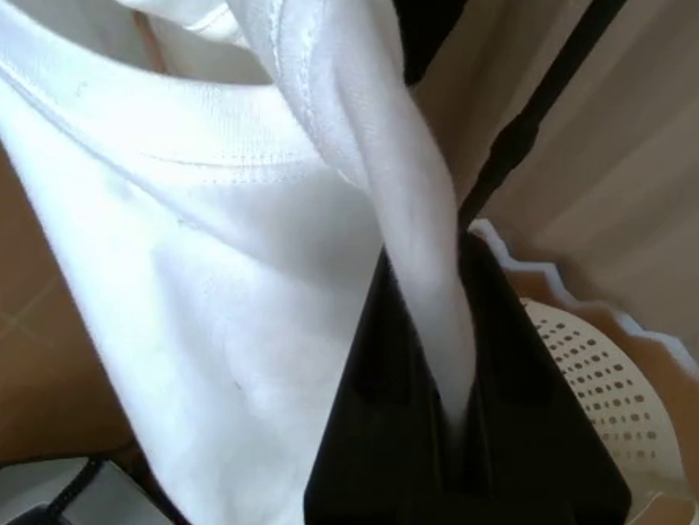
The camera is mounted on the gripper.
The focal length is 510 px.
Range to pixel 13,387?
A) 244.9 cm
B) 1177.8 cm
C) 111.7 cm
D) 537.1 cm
C
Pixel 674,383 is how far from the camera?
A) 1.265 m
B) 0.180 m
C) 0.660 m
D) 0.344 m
A
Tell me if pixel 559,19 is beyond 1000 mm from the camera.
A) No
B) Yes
A
